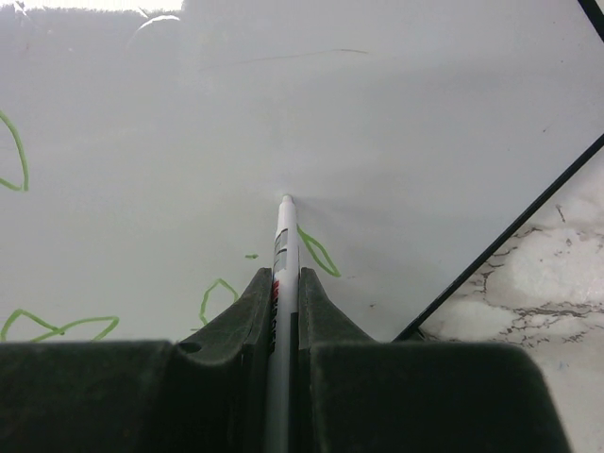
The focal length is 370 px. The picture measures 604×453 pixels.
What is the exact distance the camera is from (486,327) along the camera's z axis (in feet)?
0.743

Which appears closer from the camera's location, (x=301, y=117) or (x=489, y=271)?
(x=301, y=117)

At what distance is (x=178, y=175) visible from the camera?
0.546ft

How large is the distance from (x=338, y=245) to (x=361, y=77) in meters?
0.080

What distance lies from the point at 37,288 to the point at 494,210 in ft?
0.777

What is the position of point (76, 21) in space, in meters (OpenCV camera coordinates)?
(-0.088, -0.080, 0.141)

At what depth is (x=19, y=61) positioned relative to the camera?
0.468ft

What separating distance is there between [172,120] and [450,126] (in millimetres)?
128

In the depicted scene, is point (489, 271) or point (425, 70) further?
point (489, 271)

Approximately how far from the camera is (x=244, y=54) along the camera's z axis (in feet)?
0.502

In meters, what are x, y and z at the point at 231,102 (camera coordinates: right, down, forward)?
(-0.031, -0.054, 0.159)

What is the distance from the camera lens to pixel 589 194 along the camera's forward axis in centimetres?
21.3

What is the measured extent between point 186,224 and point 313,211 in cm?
6.1

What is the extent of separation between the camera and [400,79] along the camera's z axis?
0.166 meters

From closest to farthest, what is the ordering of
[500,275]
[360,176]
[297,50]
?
[297,50] → [360,176] → [500,275]

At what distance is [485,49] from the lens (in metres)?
0.167

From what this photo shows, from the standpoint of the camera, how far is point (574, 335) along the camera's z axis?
0.206 metres

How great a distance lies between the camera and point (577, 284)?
0.685 feet

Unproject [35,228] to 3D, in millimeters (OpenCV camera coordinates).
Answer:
(-121, 0, 165)

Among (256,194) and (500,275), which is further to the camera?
(500,275)

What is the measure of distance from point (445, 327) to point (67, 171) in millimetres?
226

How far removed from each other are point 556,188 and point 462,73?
0.304ft

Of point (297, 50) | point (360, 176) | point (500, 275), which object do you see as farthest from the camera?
point (500, 275)
